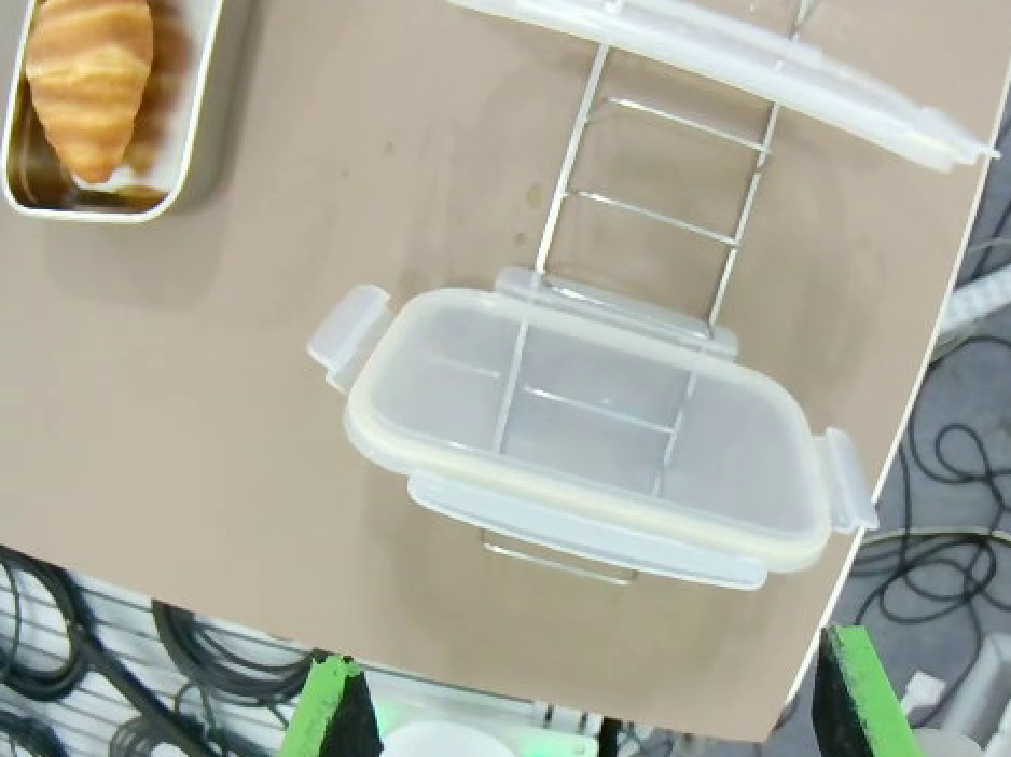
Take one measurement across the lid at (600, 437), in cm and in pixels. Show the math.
True size ≈ 20.8 cm
Edge pixels: (363, 365), (873, 520)
Size in pixels = √((873 - 363)² + (520 - 365)²) = 533 px
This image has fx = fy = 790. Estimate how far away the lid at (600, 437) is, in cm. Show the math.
Distance from the camera = focal length · true size / size in pixels = 790 · 20.8 / 533 = 30.8 cm
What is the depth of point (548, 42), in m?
0.34
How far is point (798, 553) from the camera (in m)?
0.27
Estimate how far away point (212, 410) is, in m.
0.40
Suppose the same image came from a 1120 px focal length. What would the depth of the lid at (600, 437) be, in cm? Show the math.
Distance from the camera = focal length · true size / size in pixels = 1120 · 20.8 / 533 = 43.7 cm
